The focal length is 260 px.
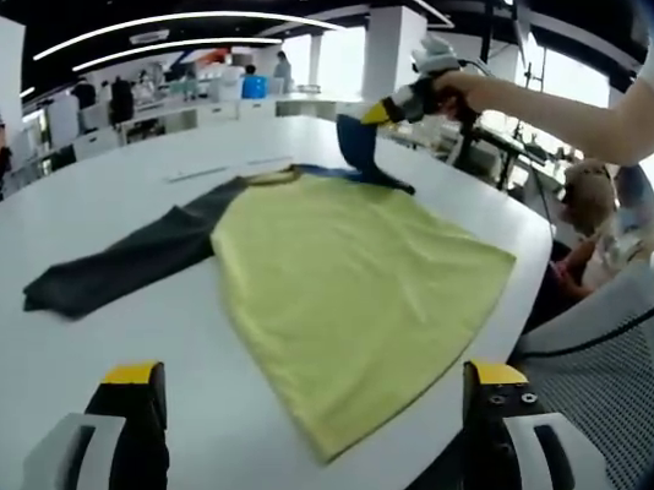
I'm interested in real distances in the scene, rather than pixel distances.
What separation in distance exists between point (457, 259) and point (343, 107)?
3.010 m

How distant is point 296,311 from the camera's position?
22.5 centimetres

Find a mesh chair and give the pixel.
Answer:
(609, 371)

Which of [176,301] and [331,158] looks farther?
[331,158]

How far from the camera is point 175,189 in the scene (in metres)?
0.413

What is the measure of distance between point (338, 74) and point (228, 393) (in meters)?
5.843

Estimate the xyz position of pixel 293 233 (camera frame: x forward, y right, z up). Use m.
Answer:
(0.321, -0.042, 0.015)

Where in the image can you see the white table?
(56,371)

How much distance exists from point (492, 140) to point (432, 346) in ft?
2.559

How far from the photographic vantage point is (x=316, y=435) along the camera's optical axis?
13.7 cm

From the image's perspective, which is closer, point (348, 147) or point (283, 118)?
point (348, 147)

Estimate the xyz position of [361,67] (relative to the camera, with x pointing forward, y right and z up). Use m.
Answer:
(4.245, 0.736, 3.494)

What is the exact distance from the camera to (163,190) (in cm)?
40.7

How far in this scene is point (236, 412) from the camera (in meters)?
0.144

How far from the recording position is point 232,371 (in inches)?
6.65

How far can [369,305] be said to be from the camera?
23.9 centimetres

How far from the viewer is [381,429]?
14.4 centimetres

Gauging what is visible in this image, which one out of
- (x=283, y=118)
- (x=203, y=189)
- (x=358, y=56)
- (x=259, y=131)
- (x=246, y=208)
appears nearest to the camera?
(x=246, y=208)

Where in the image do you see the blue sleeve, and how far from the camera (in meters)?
[361, 145], 0.413 meters

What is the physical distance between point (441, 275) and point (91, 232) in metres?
0.511
